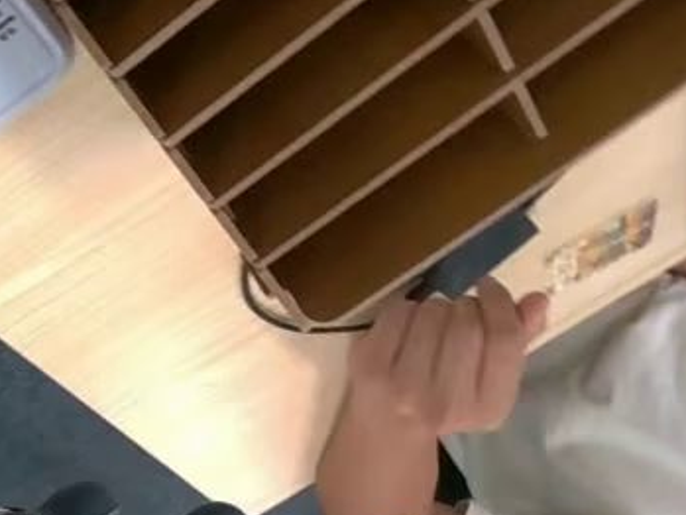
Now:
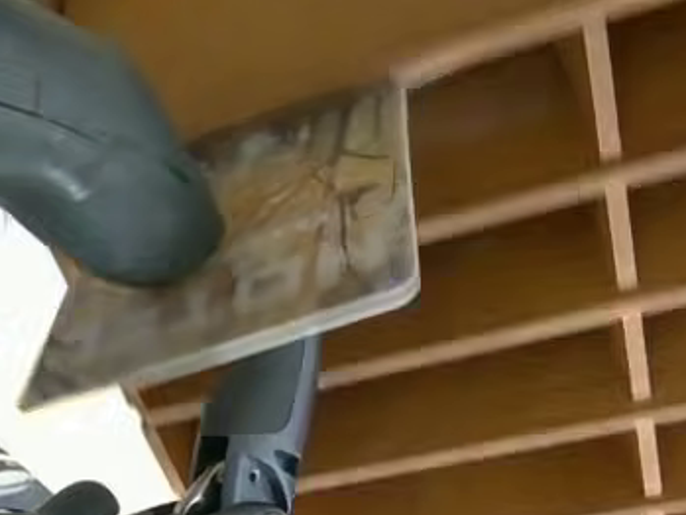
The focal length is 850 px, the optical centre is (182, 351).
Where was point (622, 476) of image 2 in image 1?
[451, 5]
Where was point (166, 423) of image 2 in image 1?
[128, 68]
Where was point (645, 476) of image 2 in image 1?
out of view
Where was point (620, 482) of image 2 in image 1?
[451, 8]
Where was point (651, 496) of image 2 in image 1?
out of view
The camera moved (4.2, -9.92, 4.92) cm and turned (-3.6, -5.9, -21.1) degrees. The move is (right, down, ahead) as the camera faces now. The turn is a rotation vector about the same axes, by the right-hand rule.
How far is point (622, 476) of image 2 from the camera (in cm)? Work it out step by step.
Same point in image 1: (451, 5)
Lens distortion: small
Corrected for the turn = (451, 5) rotated by (3.6, 5.9, 21.1) degrees = (684, 71)
Disparity in y = 71 - 476 = -405 px
Pixels from centre = 71 - 351 = -280 px
Depth = (focal length · move down - pixels from centre · move ahead) / disparity = (850 · (-9.92) - (-280) · 4.92) / (-405) = (-8432 - (-1377.6)) / (-405) = -7054.4 / (-405) = 17.4 cm
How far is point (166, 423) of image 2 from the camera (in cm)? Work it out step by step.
Same point in image 1: (128, 68)
Lens distortion: small
Corrected for the turn = (128, 68) rotated by (3.6, 5.9, 21.1) degrees = (332, 23)
Disparity in y = 23 - 423 = -400 px
Pixels from centre = 23 - 351 = -328 px
Depth = (focal length · move down - pixels from centre · move ahead) / disparity = (850 · (-9.92) - (-328) · 4.92) / (-400) = (-8432 - (-1613.76)) / (-400) = -6818.24 / (-400) = 17.0 cm
